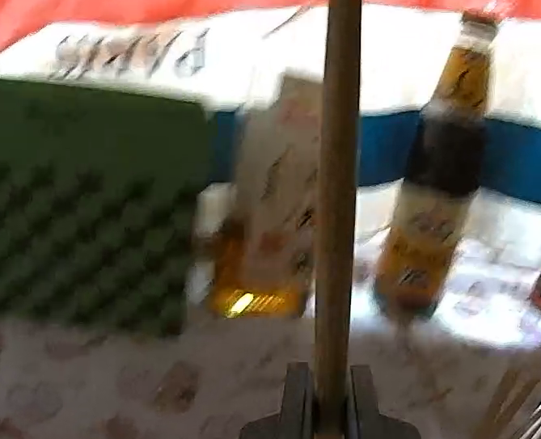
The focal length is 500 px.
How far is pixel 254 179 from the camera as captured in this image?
0.303 meters

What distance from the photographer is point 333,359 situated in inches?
3.99

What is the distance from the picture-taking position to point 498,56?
343 mm

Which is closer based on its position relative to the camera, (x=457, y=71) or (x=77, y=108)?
(x=77, y=108)

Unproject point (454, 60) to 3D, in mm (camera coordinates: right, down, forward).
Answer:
(135, -122, 343)

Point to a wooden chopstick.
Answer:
[339, 163]

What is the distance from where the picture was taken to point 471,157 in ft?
1.153

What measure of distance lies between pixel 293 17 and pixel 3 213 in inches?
8.31

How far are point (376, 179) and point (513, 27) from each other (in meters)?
0.164

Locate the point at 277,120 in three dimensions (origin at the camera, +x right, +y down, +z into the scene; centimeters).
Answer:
(0.4, -5.8, 29.0)

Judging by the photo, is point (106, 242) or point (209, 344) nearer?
point (106, 242)

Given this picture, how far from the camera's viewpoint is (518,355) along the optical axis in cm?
36.1

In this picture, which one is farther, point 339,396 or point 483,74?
point 483,74

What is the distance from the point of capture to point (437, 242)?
358mm

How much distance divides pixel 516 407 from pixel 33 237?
0.381 meters

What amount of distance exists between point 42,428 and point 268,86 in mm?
270

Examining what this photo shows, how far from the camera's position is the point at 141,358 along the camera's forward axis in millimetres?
297

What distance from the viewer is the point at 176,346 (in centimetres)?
30.1
